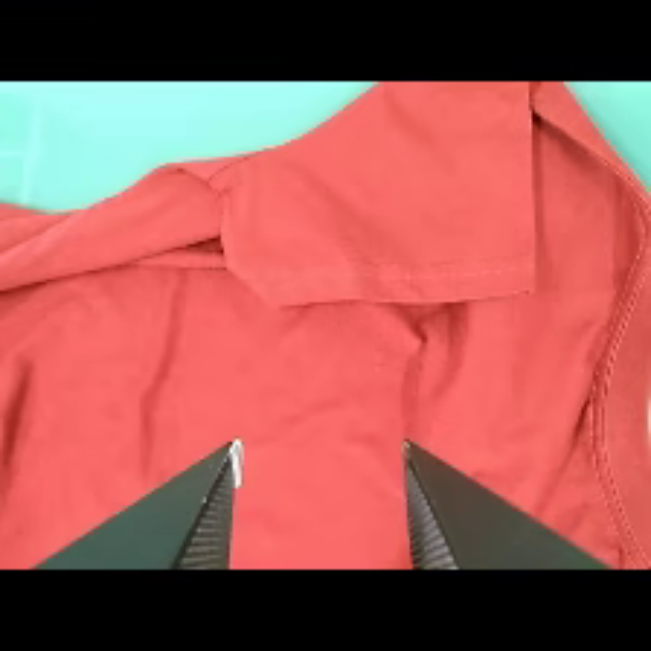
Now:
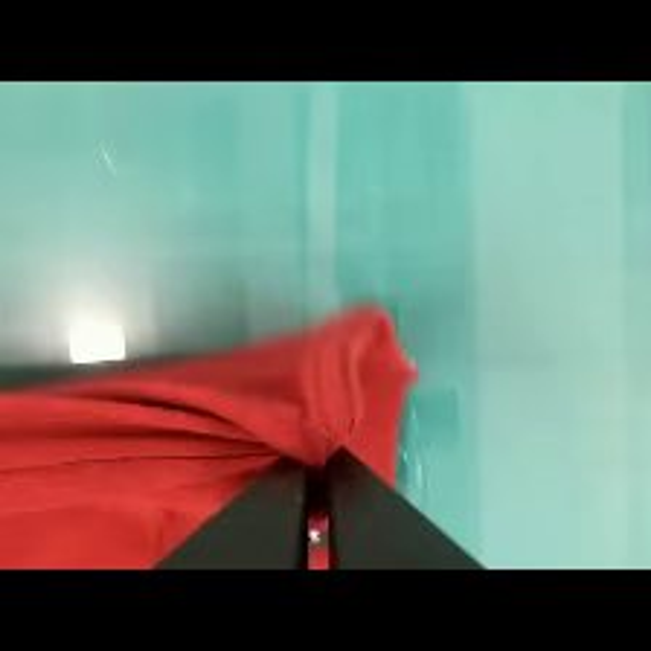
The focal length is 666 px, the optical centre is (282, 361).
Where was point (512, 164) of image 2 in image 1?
out of view
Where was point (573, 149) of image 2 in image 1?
out of view
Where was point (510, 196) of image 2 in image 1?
out of view
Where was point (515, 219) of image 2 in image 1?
out of view
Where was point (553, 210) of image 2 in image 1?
out of view
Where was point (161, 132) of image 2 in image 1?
out of view
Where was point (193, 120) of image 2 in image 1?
out of view
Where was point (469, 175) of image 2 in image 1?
out of view
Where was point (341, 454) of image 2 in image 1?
on the gripper
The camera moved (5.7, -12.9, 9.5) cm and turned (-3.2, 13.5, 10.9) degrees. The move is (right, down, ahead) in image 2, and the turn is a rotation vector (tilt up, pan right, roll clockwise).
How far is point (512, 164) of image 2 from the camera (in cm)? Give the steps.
Match in image 1: out of view, so can't triangulate
Estimated depth ≈ 31.1 cm
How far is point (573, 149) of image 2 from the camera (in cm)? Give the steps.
Match in image 1: out of view, so can't triangulate
Estimated depth ≈ 31.1 cm
